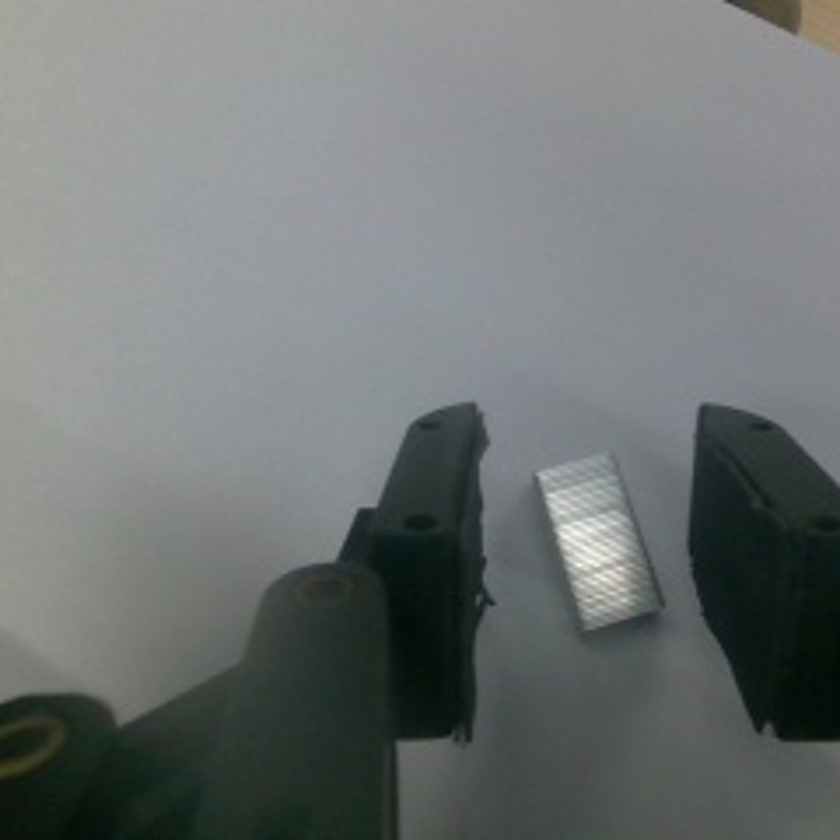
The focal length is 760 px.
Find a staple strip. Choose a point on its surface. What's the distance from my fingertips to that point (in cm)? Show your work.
Where the fingertips would meet: at (580, 463), depth ≈ 11.2 cm
Staple strip: at (596, 540), depth ≈ 11.0 cm
Ahead = object depth − fingertip depth = 11.0 − 11.2 = -0.2 cm
Right of the fingertips ≈ 0.2 cm
Down from the fingertips ≈ 1.1 cm
Straight-line distance = √(ahead² + right² + down²) = √((-0.2)² + 0.2² + 1.1²) = 1.1 cm
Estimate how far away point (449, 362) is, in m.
0.125
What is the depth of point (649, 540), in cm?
11.6
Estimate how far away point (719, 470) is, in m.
0.084
